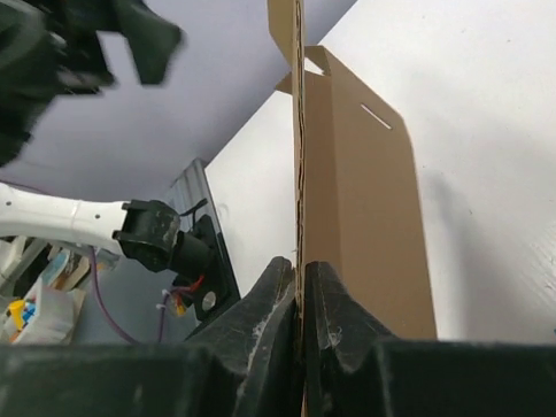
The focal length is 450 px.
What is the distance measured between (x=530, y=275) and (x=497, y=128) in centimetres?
16.8

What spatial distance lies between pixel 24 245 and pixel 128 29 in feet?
4.459

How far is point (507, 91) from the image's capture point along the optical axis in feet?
1.544

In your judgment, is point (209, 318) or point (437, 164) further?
point (209, 318)

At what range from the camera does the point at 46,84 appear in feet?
1.082

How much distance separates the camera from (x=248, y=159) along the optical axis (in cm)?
80.6

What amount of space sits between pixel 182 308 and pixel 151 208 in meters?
0.177

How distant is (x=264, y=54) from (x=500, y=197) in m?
0.581

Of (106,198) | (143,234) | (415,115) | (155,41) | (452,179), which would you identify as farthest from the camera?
(106,198)

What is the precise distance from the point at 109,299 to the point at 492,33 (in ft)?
2.713

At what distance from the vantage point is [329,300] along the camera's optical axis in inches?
3.93

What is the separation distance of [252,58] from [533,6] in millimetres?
505

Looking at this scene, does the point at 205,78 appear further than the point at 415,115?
Yes

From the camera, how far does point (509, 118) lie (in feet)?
1.484

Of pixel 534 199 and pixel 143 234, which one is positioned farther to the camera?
pixel 143 234

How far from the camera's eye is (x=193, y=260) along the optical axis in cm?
69.1

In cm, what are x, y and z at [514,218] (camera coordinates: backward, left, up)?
(-40.0, -21.8, -1.0)

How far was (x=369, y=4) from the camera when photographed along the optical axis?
76.1 centimetres

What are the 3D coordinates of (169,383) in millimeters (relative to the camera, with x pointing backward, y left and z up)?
(-32, 8, -12)

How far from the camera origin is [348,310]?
0.094 meters

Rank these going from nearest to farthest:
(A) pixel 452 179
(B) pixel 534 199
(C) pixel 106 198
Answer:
1. (B) pixel 534 199
2. (A) pixel 452 179
3. (C) pixel 106 198

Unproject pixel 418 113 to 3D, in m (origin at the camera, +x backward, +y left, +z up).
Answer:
(-0.553, -0.176, 0.119)

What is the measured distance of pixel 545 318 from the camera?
343 mm
